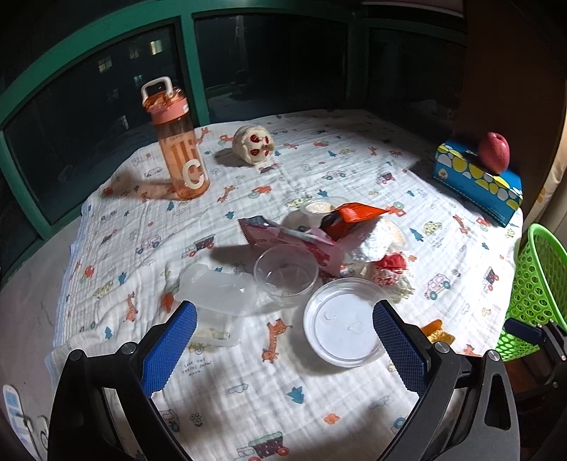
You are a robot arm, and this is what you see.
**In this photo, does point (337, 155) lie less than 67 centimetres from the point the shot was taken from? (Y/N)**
Y

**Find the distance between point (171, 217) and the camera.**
36.2 centimetres

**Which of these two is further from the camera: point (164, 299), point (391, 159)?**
point (391, 159)

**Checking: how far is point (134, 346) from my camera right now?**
6.5 centimetres

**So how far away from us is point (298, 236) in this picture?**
21.7 centimetres

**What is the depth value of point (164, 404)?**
16.0 centimetres

